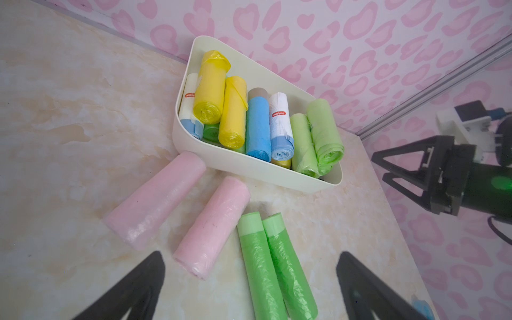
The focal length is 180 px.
Query: Horizontally in the photo, is the path from the pale green roll located at (329,149) to the storage box located at (223,159) to the right or to the left?
Result: left
Query: Work out the camera-relative left/right, up/down and forward/back move that takes the blue roll located at (258,147) to the spot where the pale green roll located at (329,149) is. (Unit: cm)
Result: 13.1 right, 0.1 down and 3.4 forward
